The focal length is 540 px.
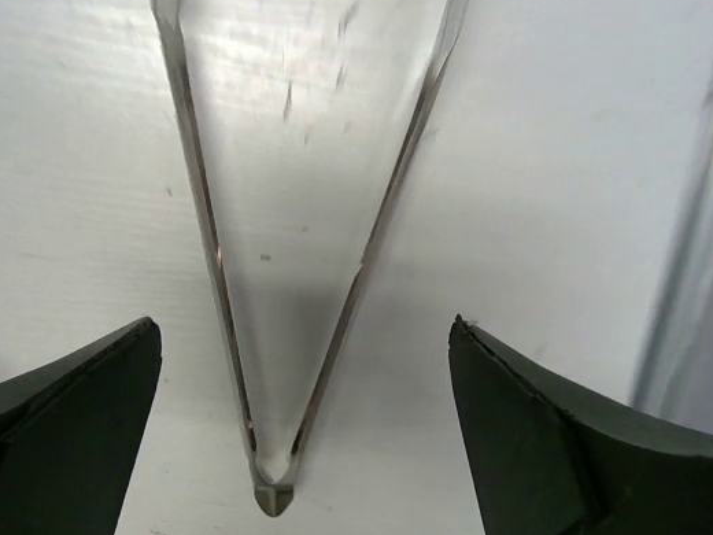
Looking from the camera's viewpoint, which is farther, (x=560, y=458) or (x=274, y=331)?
(x=274, y=331)

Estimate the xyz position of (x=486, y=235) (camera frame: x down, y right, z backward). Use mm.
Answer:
(-15, 60, -255)

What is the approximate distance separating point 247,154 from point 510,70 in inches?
4.77

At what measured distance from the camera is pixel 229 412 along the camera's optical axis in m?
0.263

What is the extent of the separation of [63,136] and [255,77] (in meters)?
0.087

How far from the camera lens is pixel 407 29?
9.06 inches

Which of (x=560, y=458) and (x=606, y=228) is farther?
(x=606, y=228)

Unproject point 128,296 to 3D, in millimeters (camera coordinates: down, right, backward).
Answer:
(14, -107, -245)

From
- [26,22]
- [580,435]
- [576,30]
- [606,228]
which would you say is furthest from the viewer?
[606,228]

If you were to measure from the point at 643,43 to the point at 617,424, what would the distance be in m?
0.220

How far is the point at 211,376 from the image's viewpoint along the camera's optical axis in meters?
0.258

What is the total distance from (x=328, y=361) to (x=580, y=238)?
0.440 feet

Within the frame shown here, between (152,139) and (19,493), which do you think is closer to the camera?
(19,493)

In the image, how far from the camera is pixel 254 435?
0.268 meters

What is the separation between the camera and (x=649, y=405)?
0.287m

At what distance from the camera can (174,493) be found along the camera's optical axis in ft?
0.889

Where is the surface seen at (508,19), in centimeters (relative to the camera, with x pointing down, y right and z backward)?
(-10.6, 6.5, -23.4)

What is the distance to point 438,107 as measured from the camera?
23.9cm

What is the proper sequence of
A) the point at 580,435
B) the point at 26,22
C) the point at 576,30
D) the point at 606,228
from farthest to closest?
the point at 606,228
the point at 576,30
the point at 26,22
the point at 580,435

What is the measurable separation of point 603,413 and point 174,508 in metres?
0.252

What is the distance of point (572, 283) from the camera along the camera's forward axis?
265mm

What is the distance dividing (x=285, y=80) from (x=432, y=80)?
0.064m

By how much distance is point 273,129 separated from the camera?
0.768 ft
